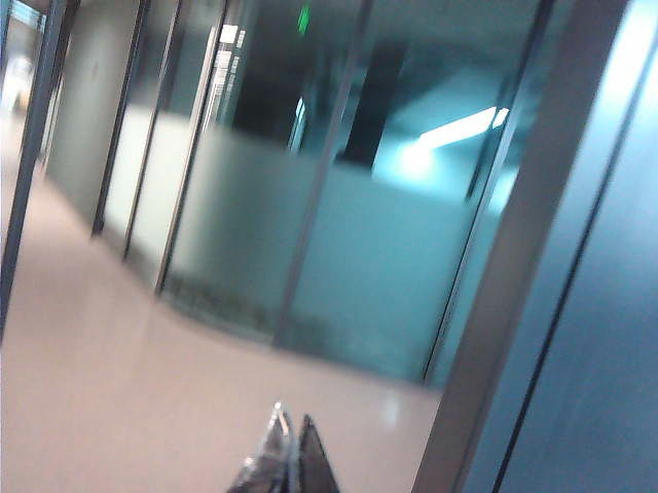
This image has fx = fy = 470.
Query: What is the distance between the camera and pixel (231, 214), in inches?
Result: The camera is 108.7 inches from pixel (231, 214).
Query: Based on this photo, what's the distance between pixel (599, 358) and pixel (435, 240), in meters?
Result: Best guess: 2.359 meters.
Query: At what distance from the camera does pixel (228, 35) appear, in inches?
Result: About 106.9 inches from the camera.
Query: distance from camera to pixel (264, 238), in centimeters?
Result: That's 274.5 centimeters.
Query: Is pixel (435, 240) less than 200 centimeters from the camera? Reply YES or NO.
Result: NO
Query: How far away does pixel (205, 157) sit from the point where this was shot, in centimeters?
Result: Pixel (205, 157) sits about 279.8 centimeters away.
